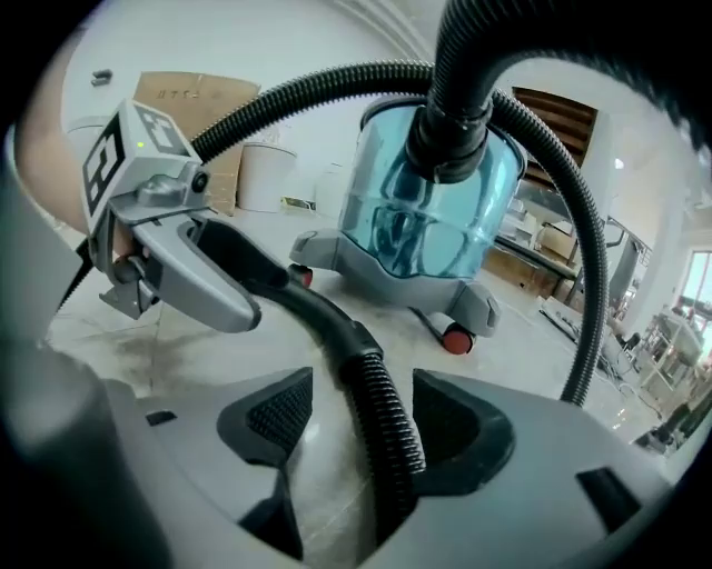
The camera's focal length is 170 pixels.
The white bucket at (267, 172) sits 842 mm from the camera.
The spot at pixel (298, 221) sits 918 mm from the camera.
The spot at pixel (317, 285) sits 307 mm from the camera.
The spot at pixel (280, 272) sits 169 mm from the camera.
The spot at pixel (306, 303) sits 210 mm from the camera.
